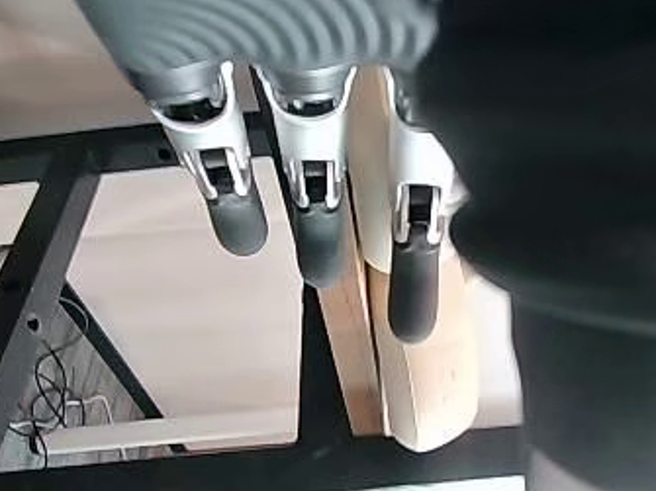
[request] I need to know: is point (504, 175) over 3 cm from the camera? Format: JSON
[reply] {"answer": true}
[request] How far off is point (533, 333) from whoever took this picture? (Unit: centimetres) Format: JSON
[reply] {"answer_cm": 6}
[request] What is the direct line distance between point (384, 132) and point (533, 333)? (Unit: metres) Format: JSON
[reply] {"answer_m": 0.08}
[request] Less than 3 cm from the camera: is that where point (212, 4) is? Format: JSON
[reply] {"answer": false}
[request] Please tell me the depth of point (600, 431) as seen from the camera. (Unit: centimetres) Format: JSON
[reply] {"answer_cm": 6}
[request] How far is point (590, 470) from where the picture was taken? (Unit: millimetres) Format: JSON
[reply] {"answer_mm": 61}
